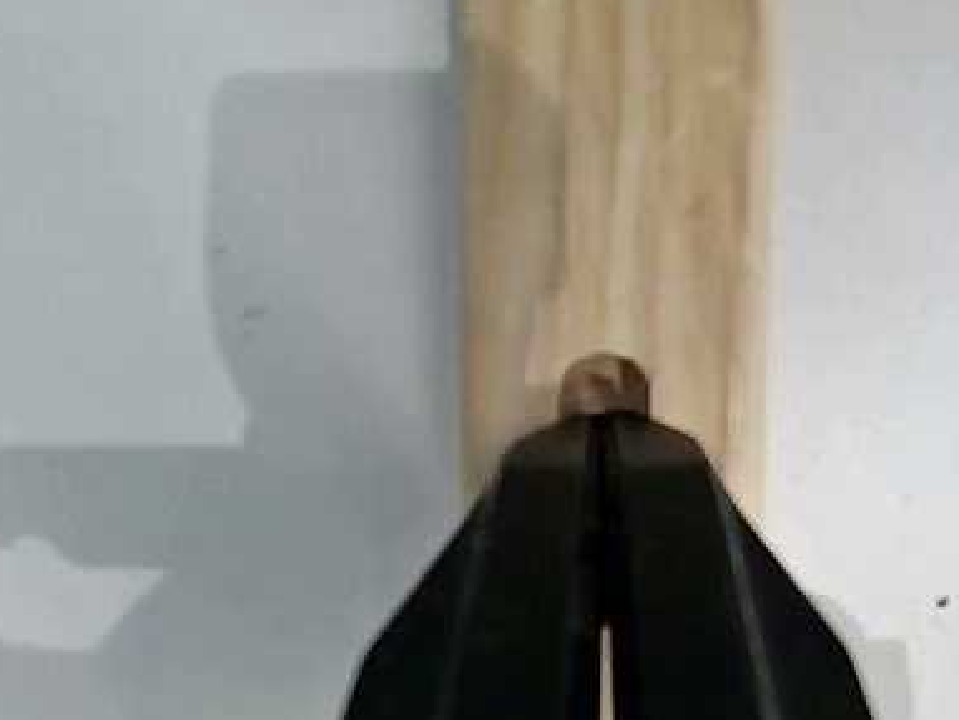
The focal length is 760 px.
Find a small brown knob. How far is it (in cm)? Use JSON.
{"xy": [606, 385], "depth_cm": 10.0}
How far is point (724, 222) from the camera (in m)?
0.101
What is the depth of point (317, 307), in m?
0.104
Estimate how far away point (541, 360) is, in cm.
10.1
